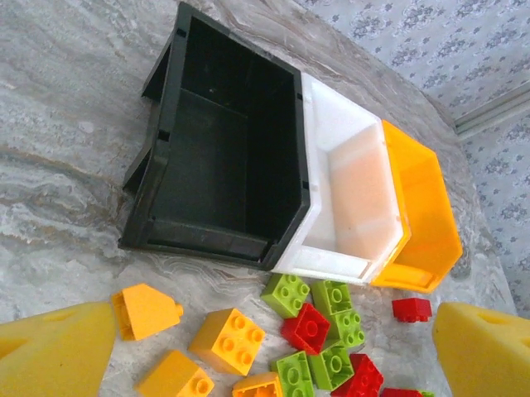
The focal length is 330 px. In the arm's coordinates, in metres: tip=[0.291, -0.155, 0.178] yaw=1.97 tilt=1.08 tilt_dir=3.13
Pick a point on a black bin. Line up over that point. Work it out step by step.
Black bin: pixel (216, 179)
Where the gripper would land: (135, 346)
Offset right in the image ~ 0.052 m
Offset up in the image ~ 0.144 m
Image right, in the arm's axes = (cos(yaw), sin(yaw)) = (cos(1.97), sin(1.97)) = (-0.389, 0.921)
Image up, in the arm's axes = (-sin(yaw), cos(yaw)) = (-0.921, -0.389)
Move = offset right * image right + offset up * image up = 0.052 * (-0.389, 0.921) + 0.144 * (-0.921, -0.389) = (-0.153, -0.008) m
New position = tip + move = (0.291, -0.155) + (-0.153, -0.008) = (0.138, -0.163) m
Distance to move = sqrt((-0.153)**2 + (-0.008)**2) = 0.153 m
Already lined up (within 0.02 m)? 0.153 >= 0.02, so no
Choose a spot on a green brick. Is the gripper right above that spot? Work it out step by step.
Green brick: pixel (284, 294)
Where the gripper would land: (135, 346)
Offset right in the image ~ 0.119 m
Offset up in the image ~ 0.048 m
Image right, in the arm's axes = (cos(yaw), sin(yaw)) = (cos(1.97), sin(1.97)) = (-0.389, 0.921)
Image up, in the arm's axes = (-sin(yaw), cos(yaw)) = (-0.921, -0.389)
Move = offset right * image right + offset up * image up = 0.119 * (-0.389, 0.921) + 0.048 * (-0.921, -0.389) = (-0.090, 0.091) m
New position = tip + move = (0.291, -0.155) + (-0.090, 0.091) = (0.201, -0.064) m
Distance to move = sqrt((-0.090)**2 + 0.091**2) = 0.128 m
Lined up (within 0.02 m)? 0.128 >= 0.02, so no
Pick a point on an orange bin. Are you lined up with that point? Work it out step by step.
Orange bin: pixel (420, 262)
Where the gripper would land: (135, 346)
Offset right in the image ~ 0.330 m
Offset up in the image ~ 0.111 m
Image right, in the arm's axes = (cos(yaw), sin(yaw)) = (cos(1.97), sin(1.97)) = (-0.389, 0.921)
Image up, in the arm's axes = (-sin(yaw), cos(yaw)) = (-0.921, -0.389)
Move = offset right * image right + offset up * image up = 0.330 * (-0.389, 0.921) + 0.111 * (-0.921, -0.389) = (-0.231, 0.261) m
New position = tip + move = (0.291, -0.155) + (-0.231, 0.261) = (0.060, 0.106) m
Distance to move = sqrt((-0.231)**2 + 0.261**2) = 0.349 m
Lined up (within 0.02 m)? 0.349 >= 0.02, so no
